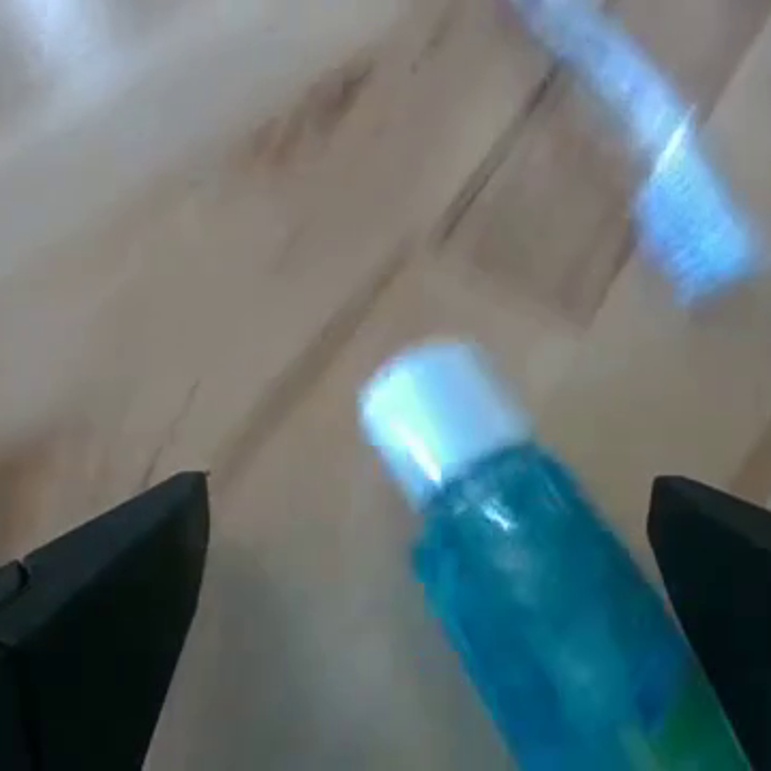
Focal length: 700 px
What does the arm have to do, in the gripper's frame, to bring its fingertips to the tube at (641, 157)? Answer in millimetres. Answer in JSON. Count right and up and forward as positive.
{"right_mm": 67, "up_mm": 51, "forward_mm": 104}
